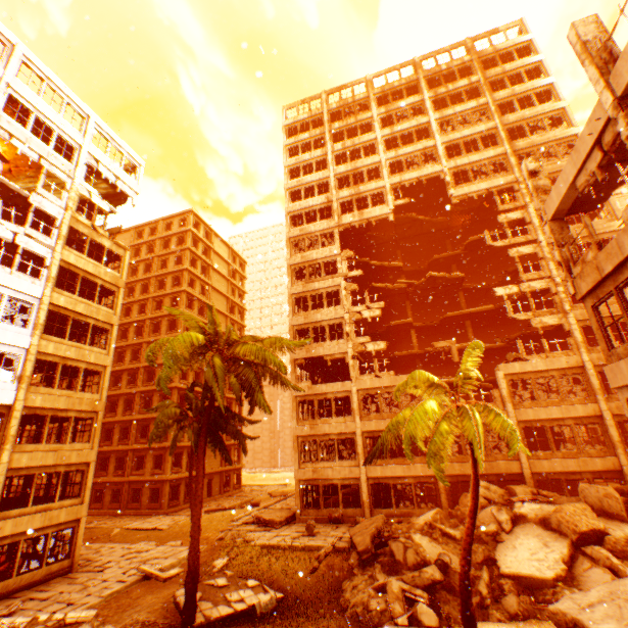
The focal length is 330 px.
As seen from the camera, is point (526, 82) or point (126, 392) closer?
point (526, 82)

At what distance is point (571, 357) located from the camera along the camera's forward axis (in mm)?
21344

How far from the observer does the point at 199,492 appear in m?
13.2

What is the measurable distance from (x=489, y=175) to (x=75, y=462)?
36217 mm

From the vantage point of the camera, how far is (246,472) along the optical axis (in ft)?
200

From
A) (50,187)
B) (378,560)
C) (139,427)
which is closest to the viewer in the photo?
(378,560)

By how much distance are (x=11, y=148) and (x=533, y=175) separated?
28659 millimetres

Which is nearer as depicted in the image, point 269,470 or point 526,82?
point 526,82

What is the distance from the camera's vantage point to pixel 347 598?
43.0 feet

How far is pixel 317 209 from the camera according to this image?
31899 mm

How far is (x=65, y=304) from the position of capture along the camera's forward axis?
20152mm

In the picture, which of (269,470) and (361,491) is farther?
(269,470)

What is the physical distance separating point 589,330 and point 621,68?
76.4 ft

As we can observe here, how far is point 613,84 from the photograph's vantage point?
26.4ft

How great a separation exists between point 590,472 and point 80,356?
104 ft

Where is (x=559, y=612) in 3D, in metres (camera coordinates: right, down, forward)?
(5.98, 7.28, 8.03)

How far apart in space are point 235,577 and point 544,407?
20036mm

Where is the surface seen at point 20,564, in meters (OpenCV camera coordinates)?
(-15.93, 13.59, 17.45)

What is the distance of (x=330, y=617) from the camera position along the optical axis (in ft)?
37.5

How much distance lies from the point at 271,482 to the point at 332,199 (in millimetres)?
43877

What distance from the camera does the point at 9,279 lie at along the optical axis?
687 inches

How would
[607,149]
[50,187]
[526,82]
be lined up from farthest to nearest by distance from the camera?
1. [526,82]
2. [50,187]
3. [607,149]

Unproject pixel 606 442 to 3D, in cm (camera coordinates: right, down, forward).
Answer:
(1727, 762, 1957)
